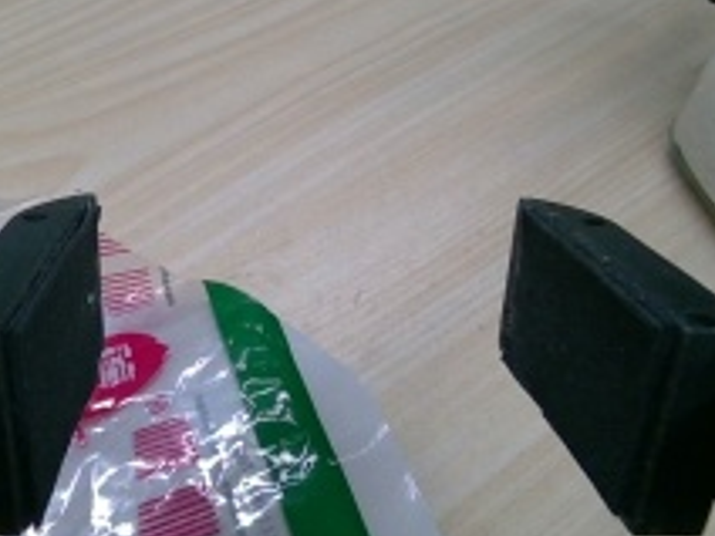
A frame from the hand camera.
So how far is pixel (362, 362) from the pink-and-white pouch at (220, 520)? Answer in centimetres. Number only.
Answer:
5.9
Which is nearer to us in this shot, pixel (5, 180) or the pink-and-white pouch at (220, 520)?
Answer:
pink-and-white pouch at (220, 520)
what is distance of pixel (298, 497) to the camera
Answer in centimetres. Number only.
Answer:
12.1
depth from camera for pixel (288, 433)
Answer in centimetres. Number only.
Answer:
12.7
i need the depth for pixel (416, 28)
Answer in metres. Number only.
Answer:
0.245
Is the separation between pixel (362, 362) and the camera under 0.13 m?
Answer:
No.
